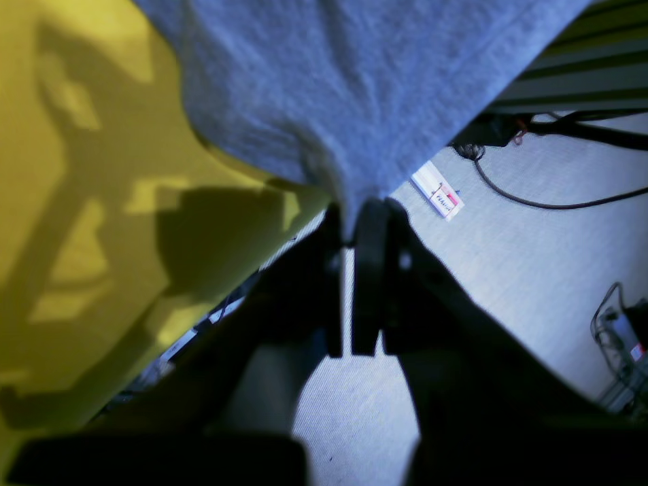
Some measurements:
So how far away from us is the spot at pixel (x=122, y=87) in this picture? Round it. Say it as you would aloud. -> twelve centimetres
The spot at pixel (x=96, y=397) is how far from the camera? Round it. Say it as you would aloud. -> fifteen centimetres
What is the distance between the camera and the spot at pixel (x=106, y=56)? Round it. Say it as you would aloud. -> twelve centimetres
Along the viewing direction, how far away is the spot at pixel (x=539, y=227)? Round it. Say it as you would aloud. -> one hundred twenty-three centimetres
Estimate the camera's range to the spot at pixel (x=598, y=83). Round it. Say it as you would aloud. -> twenty-nine centimetres
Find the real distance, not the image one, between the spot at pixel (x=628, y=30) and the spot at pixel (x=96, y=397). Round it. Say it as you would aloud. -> forty centimetres
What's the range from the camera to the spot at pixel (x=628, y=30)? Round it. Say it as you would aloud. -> twenty-six centimetres
